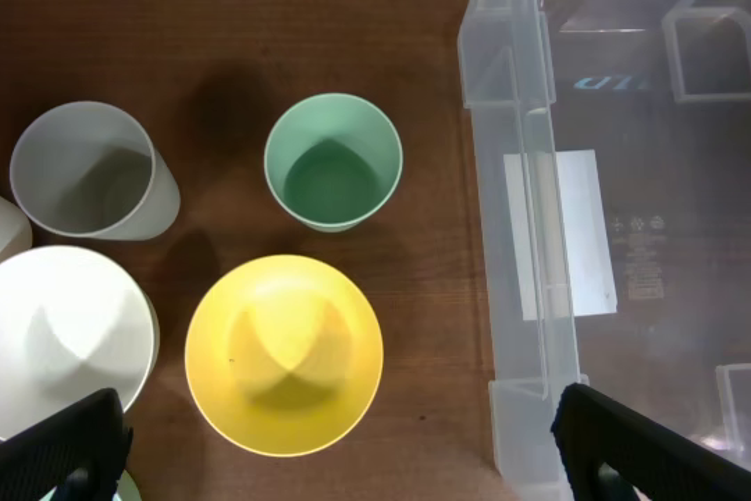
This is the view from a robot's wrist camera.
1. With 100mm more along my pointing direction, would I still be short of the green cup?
Yes.
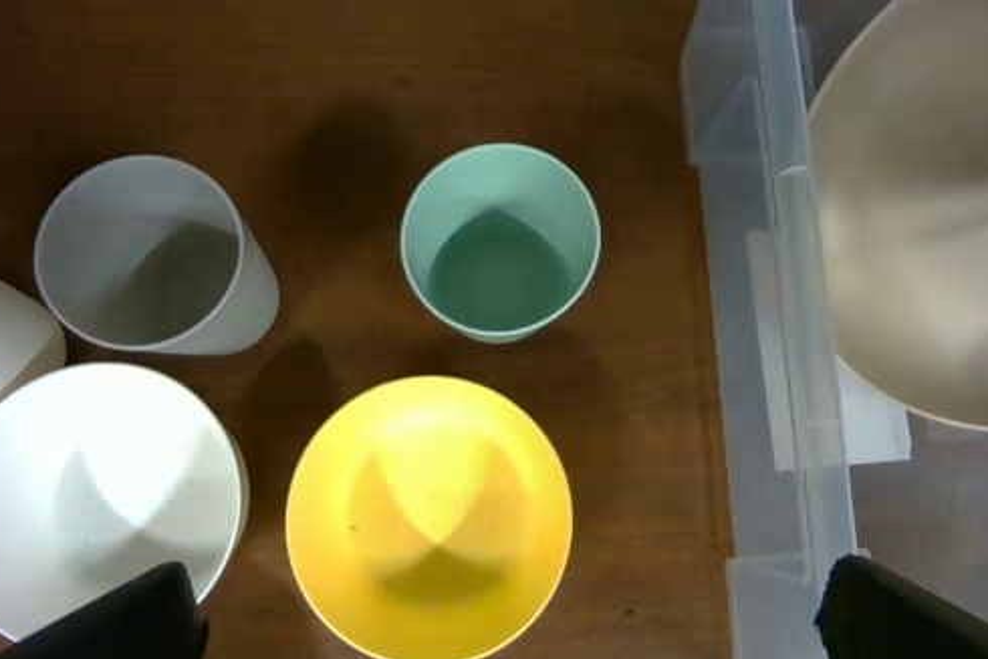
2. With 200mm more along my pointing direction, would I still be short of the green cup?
Yes.
